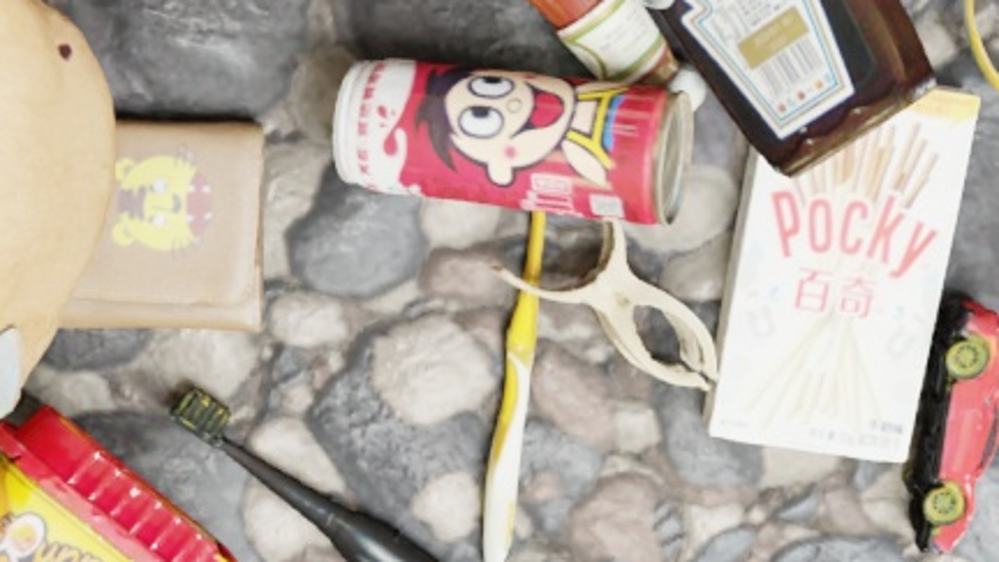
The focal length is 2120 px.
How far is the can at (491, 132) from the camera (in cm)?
82.6
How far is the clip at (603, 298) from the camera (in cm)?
86.2
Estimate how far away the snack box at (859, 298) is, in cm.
87.1
